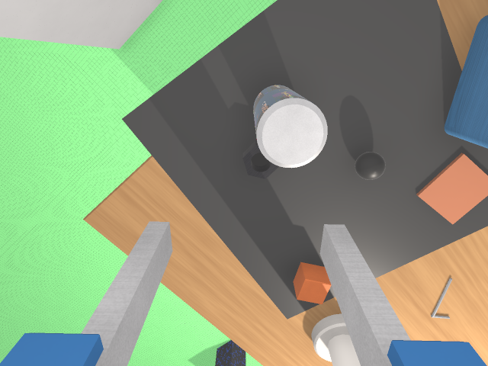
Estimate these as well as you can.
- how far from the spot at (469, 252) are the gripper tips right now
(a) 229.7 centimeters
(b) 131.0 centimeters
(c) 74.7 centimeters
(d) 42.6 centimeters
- d
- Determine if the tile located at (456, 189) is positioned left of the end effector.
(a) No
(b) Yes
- a
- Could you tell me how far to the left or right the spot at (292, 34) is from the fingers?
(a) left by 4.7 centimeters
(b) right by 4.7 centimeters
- b
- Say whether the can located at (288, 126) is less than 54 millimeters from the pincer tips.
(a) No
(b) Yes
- a
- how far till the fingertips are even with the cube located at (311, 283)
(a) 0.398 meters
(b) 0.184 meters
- b
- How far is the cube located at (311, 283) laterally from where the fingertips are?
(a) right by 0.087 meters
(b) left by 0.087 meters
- a
